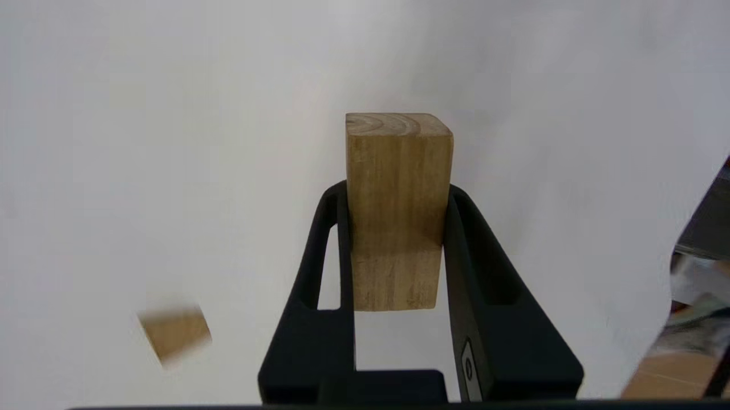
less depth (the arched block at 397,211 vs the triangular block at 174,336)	The arched block
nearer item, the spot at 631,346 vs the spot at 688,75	The spot at 688,75
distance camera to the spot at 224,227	23.4 cm
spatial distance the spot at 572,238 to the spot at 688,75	10.6 cm
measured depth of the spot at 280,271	24.5 cm
